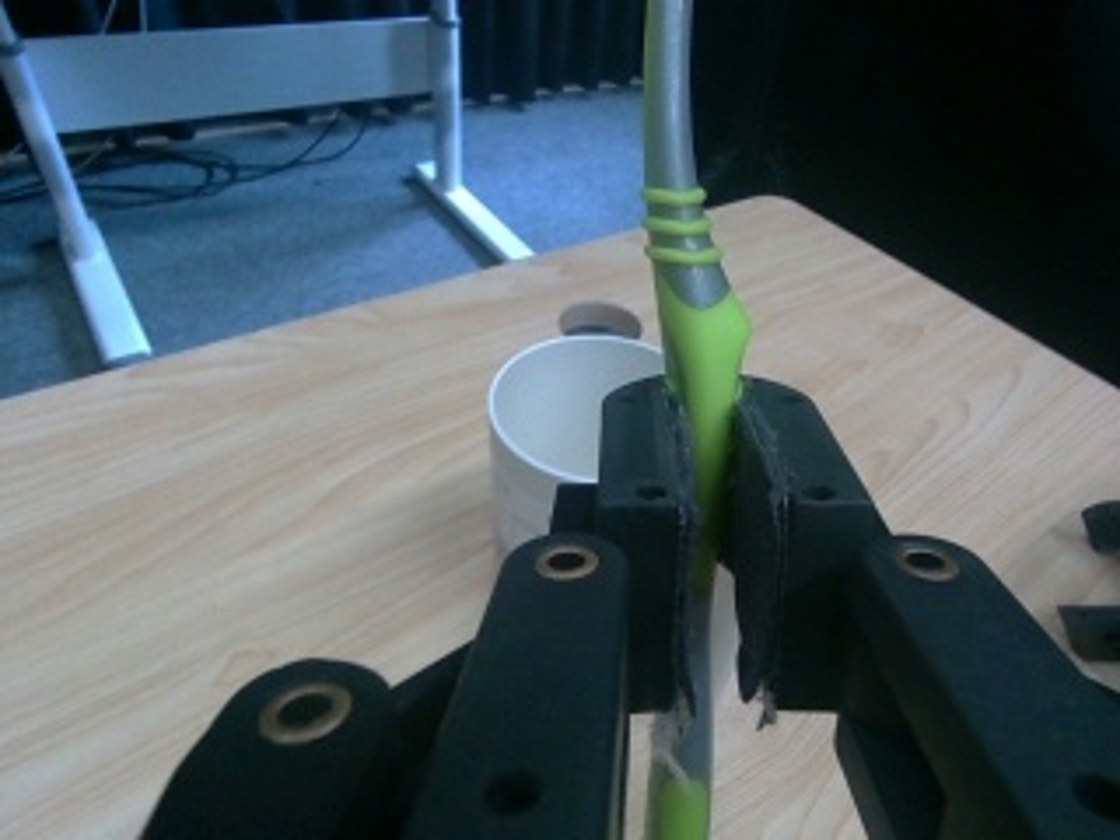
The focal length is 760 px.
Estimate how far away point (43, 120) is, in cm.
131.1
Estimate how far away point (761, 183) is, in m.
1.502
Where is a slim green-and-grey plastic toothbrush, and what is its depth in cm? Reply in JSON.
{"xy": [698, 309], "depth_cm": 9.6}
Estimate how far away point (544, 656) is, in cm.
6.1
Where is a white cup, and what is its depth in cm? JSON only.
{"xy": [554, 383], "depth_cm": 28.0}
